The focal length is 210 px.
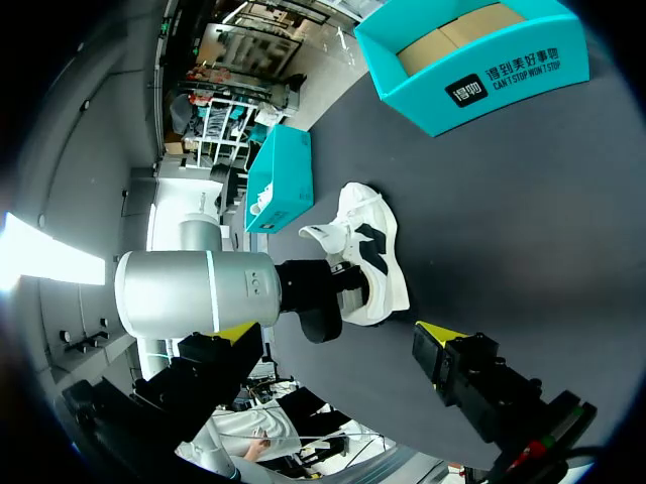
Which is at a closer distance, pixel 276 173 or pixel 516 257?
pixel 516 257

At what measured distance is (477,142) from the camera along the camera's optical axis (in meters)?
0.25

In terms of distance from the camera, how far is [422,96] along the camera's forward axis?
22.2cm

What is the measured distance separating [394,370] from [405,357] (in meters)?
0.05

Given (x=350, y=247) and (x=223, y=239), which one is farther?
(x=223, y=239)

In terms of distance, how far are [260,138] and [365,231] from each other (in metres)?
4.04

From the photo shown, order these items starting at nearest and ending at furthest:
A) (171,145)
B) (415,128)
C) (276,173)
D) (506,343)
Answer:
1. (506,343)
2. (415,128)
3. (276,173)
4. (171,145)

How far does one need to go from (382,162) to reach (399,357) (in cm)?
40.7

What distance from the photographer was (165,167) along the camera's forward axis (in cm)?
357.5

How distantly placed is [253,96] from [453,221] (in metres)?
3.42

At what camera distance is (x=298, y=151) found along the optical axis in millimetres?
651

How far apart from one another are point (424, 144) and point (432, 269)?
228mm

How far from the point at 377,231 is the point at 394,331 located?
0.20 m

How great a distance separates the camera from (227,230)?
2.33 meters

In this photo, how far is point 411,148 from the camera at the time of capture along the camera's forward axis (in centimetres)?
36.2

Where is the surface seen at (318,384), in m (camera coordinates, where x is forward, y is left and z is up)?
(0.619, 0.071, -0.471)

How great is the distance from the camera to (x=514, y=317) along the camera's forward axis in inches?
8.25

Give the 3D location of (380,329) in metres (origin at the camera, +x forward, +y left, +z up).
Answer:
(0.419, -0.086, -0.171)

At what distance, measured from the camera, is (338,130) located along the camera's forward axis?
0.56 meters

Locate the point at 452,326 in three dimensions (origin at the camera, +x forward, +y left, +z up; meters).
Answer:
(0.291, -0.183, -0.126)

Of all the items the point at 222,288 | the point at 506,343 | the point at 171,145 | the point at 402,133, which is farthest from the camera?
the point at 171,145

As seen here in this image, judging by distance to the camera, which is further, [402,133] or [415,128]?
[402,133]

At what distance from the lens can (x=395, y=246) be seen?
397mm
